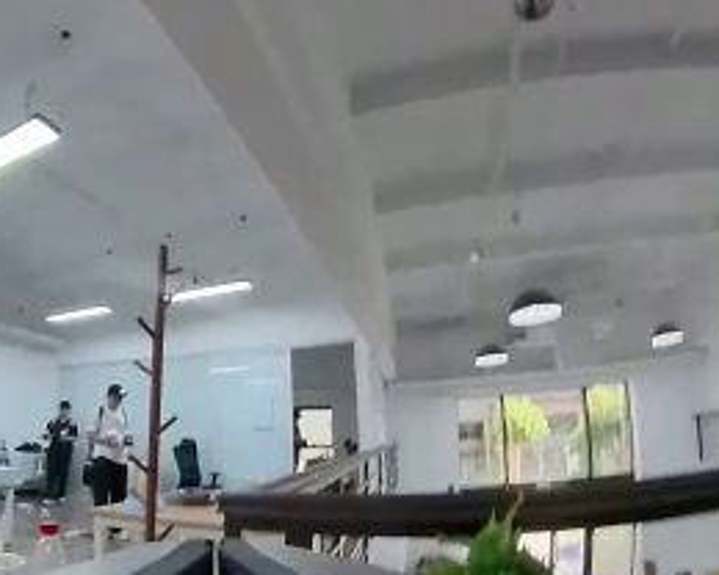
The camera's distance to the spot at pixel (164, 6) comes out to 0.87 m.
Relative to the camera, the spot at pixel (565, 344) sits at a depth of 6.92 m.
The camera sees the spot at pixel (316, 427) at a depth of 5.51 m.
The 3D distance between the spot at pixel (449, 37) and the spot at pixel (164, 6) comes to 2.69 m.
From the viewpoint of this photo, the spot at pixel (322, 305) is 5.95 m away.
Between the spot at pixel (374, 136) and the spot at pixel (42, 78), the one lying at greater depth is the spot at pixel (374, 136).
